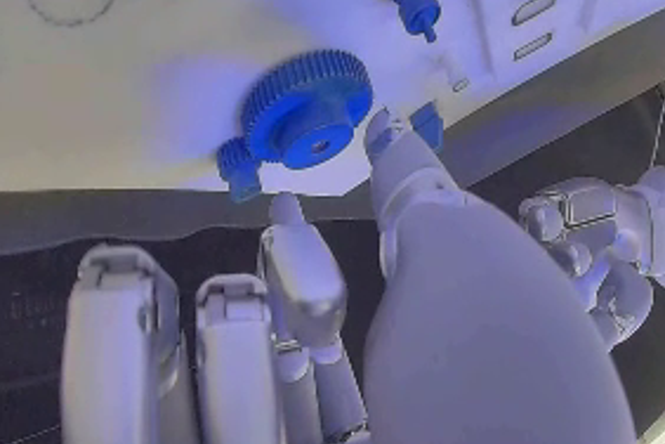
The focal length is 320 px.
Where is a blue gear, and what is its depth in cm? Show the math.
Position in the image: (305, 109)
Opposite edges: (246, 140), (368, 79)
Apparent span = sqrt((368 - 246)^2 + (140 - 79)^2) = 136 px
Real span: about 5.6 cm
Distance = focal length * real span / apparent span = 320 * 5.6 / 136 = 13.2 cm
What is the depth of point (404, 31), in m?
0.123
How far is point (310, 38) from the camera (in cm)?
10.4
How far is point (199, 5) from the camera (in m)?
0.070
